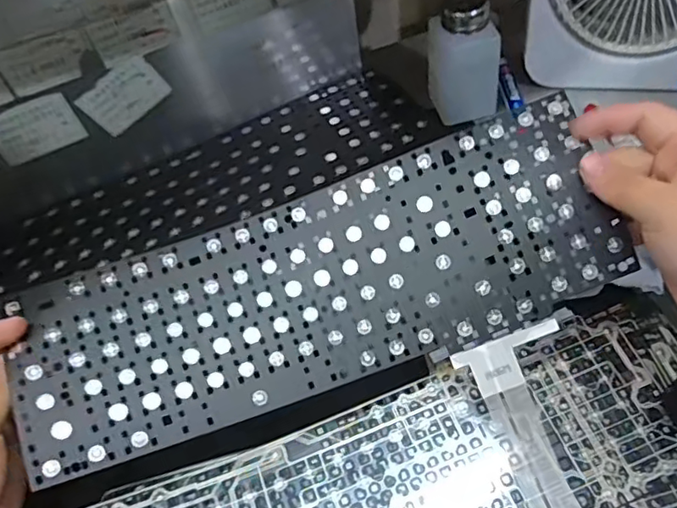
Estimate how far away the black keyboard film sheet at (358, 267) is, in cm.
33.9
